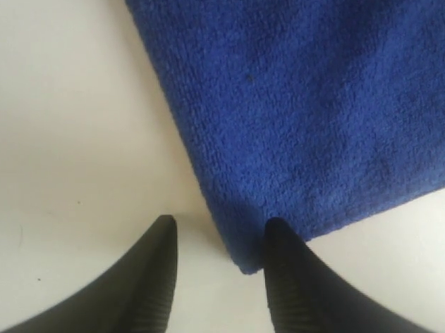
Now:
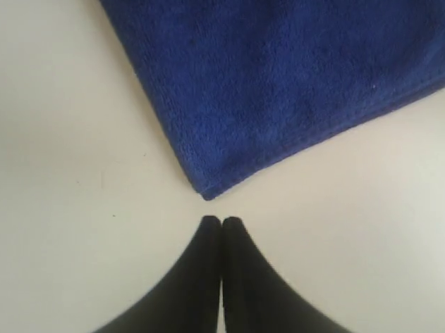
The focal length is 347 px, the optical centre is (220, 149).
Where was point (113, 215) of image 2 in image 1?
[38, 277]
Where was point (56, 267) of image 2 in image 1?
out of view
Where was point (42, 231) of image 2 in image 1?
out of view
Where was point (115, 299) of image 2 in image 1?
out of view
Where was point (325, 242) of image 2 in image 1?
hidden
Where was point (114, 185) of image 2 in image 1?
[38, 238]
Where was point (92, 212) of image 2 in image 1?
[9, 272]
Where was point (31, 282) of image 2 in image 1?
out of view
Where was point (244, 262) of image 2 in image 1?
on the gripper
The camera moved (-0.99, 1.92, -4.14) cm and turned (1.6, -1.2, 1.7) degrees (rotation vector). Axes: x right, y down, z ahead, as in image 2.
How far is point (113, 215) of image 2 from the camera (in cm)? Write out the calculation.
Match in image 1: (38, 277)
Lens distortion: small
With the camera's turn undone = (38, 277) rotated by (-1.6, 1.2, -1.7) degrees = (49, 292)
Parallax in y = 292 - 215 = 77 px
Pixels from centre = 292 - 149 = 143 px
Depth = (focal length * move down - pixels from centre * move ahead) / parallax = (347 * 1.92 - 143 * (-4.14)) / 77 = (666.24 - (-592.02)) / 77 = 1258.26 / 77 = 16.3 cm
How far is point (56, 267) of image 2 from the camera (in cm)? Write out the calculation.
Match in image 1: out of view, so can't triangulate
Estimated depth ≈ 16.8 cm
